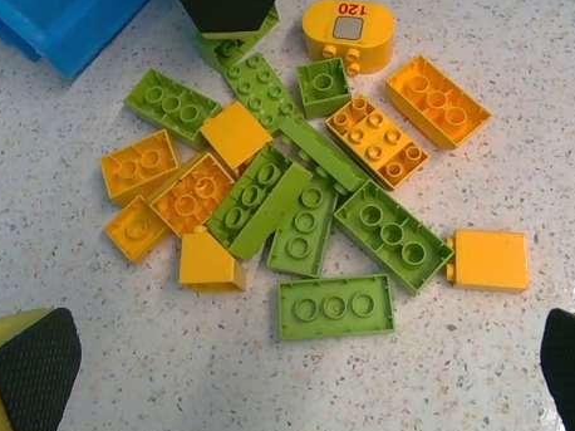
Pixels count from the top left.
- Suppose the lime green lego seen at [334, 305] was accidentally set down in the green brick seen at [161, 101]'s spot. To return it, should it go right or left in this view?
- right
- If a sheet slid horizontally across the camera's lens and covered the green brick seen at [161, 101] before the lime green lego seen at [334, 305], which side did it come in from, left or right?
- left
